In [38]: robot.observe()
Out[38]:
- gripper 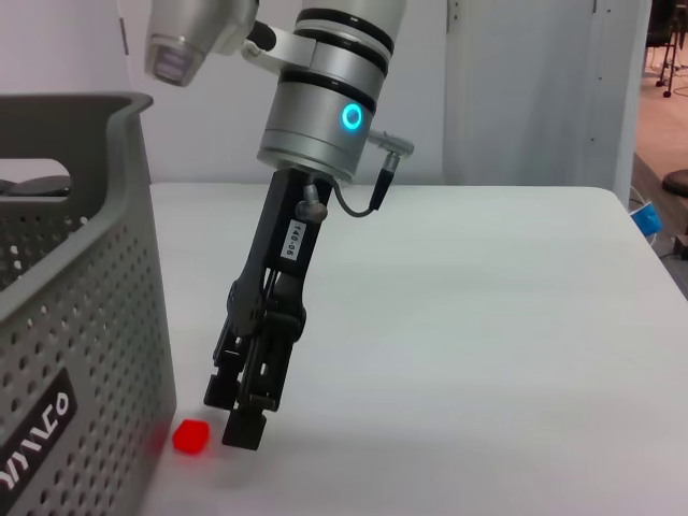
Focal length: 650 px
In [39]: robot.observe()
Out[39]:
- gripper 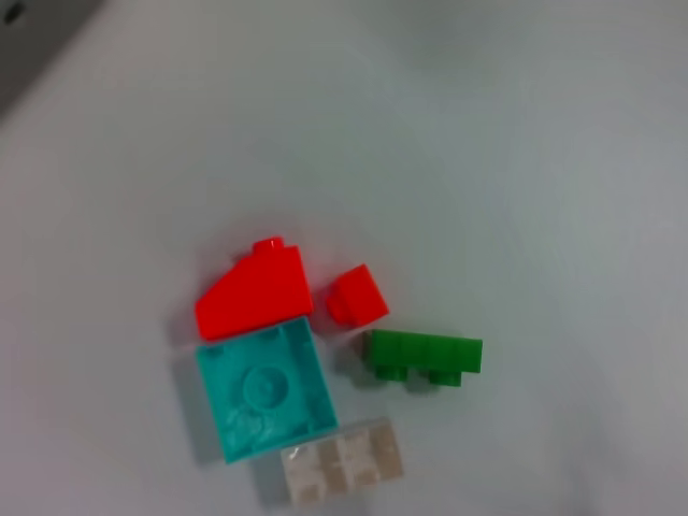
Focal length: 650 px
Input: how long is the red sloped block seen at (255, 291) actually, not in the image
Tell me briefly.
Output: Around 3.1 cm, longest side.
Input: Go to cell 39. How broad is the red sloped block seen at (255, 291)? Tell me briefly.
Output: About 2.0 cm.
